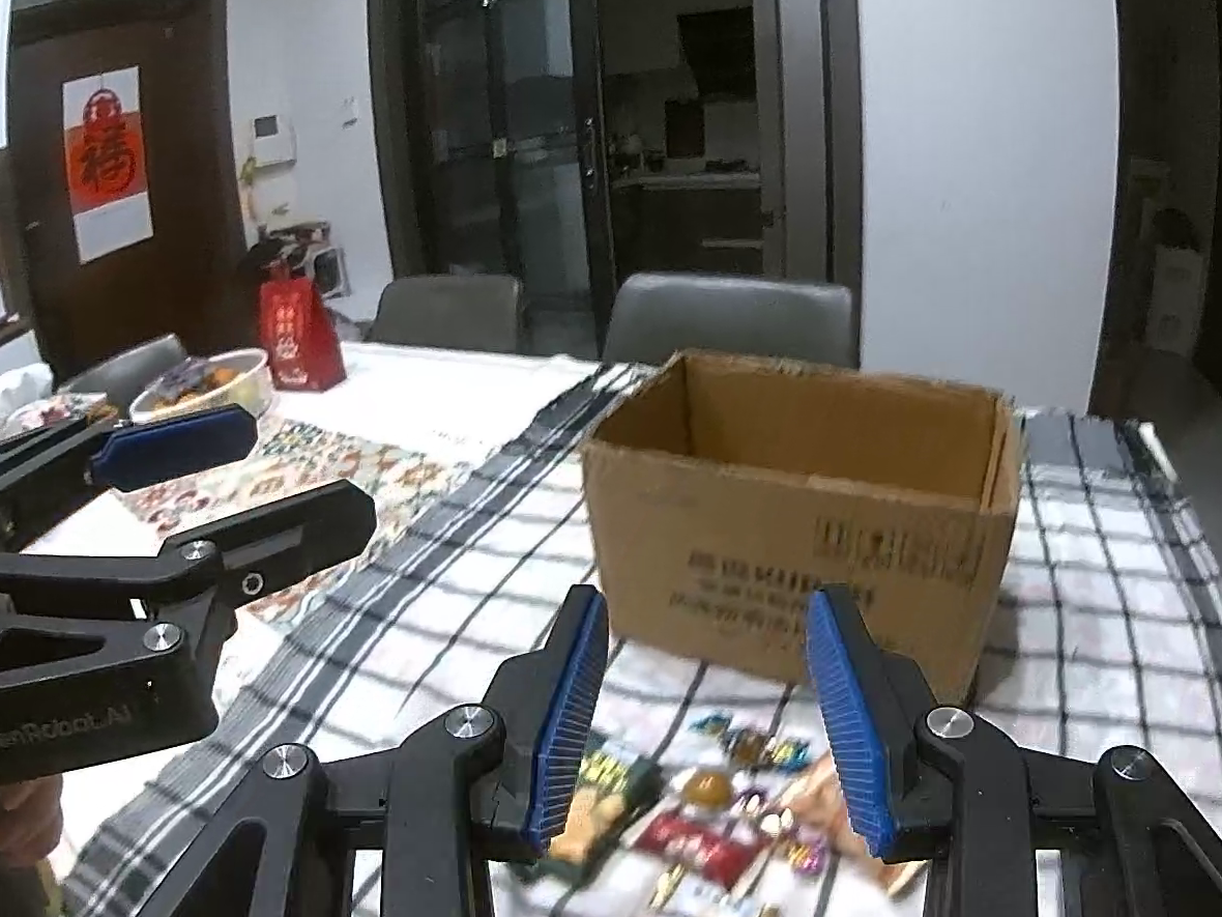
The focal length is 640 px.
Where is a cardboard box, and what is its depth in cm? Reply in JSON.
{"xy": [740, 484], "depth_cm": 31.2}
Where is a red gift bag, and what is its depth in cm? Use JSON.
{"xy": [297, 335], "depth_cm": 85.9}
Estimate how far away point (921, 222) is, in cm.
136.4
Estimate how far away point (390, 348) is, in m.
1.07
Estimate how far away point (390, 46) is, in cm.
166.9
